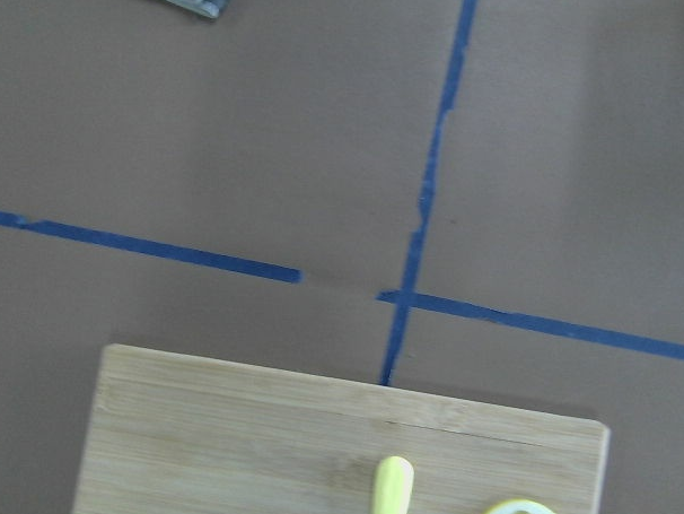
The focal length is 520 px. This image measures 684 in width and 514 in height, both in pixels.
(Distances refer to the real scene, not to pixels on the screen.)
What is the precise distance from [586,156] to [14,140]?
40.1 cm

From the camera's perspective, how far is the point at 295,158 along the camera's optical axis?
0.364 metres

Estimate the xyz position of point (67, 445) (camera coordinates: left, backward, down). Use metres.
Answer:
(0.186, -0.353, 0.127)

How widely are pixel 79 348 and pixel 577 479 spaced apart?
0.336 metres

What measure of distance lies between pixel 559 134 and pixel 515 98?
0.128ft

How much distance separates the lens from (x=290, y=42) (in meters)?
0.366

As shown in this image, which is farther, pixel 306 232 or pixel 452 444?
pixel 306 232

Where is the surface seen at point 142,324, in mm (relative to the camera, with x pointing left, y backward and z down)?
(138, -363, 47)

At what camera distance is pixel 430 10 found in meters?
0.364

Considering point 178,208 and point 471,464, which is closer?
point 471,464

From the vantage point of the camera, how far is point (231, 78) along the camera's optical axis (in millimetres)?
367

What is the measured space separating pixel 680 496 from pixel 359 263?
26.4 cm

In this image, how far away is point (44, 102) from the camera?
372mm

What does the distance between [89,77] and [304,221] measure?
0.184 m

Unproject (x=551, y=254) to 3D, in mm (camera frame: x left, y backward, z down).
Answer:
(-143, -356, -2)

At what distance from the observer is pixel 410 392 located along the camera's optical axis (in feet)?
1.073

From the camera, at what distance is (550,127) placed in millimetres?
358

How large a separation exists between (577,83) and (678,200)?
106mm

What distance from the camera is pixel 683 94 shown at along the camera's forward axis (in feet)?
1.168

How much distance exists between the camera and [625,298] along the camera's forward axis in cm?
35.4
